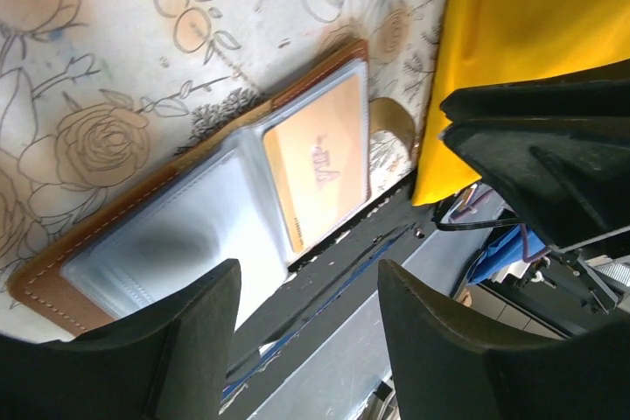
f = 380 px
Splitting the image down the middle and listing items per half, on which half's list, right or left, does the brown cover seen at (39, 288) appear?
Left.

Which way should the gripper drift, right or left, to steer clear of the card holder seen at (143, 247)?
Right.

